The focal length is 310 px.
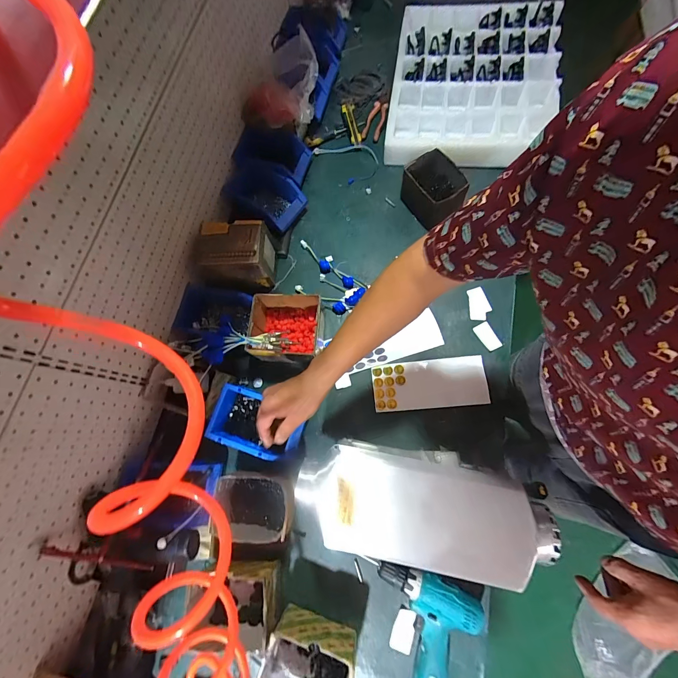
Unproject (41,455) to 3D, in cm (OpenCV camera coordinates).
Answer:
(-45.4, 17.8, 47.2)

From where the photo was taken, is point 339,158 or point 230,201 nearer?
point 230,201

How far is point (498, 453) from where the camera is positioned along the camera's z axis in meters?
0.650

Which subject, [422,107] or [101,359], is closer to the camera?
[101,359]

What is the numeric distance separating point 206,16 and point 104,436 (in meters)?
0.827

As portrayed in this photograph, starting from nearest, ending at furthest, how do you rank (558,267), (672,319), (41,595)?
1. (672,319)
2. (558,267)
3. (41,595)

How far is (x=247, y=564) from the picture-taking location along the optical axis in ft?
1.915

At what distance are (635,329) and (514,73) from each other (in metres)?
1.011

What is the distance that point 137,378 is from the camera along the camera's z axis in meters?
0.627

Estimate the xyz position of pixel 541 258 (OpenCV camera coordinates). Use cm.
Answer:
(17.4, -6.9, 26.6)

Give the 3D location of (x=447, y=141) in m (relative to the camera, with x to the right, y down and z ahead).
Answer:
(0.291, -0.529, 0.831)

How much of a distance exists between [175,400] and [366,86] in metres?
1.069

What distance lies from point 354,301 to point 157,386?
471mm

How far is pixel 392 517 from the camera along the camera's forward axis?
1.436 feet

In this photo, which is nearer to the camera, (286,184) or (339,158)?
(286,184)

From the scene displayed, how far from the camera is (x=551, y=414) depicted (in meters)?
0.512

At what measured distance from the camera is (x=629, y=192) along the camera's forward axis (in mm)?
191

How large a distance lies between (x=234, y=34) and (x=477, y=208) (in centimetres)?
82.4

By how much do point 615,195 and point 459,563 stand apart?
45.9 centimetres

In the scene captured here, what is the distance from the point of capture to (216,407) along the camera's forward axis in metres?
0.651

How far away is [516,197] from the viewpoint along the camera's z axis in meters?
0.266

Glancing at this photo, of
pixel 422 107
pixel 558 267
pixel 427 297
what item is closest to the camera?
pixel 558 267

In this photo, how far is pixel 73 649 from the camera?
589 mm
